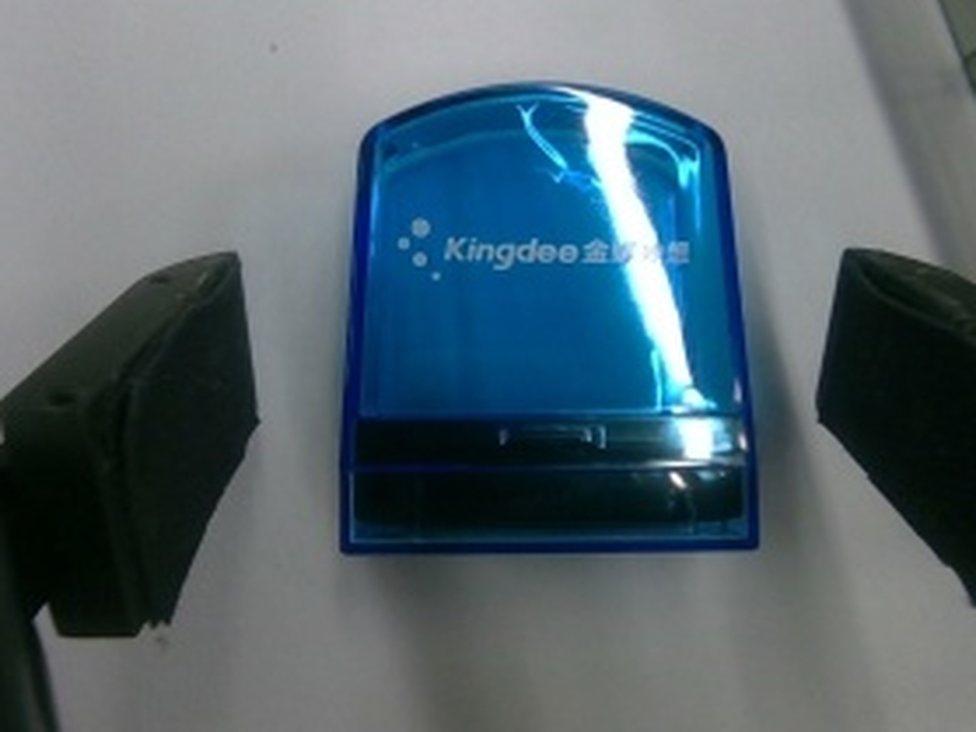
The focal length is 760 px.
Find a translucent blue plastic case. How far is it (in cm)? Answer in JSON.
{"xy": [547, 390], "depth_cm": 9.2}
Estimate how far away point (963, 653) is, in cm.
10.8
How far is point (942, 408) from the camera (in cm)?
7.4
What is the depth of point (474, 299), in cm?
9.4
